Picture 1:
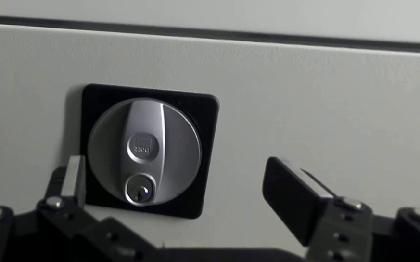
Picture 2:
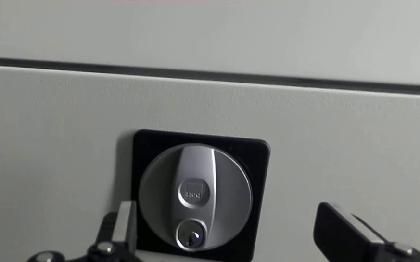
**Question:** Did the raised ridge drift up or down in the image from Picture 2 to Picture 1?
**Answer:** Up

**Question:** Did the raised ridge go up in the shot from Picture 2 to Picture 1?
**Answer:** Yes

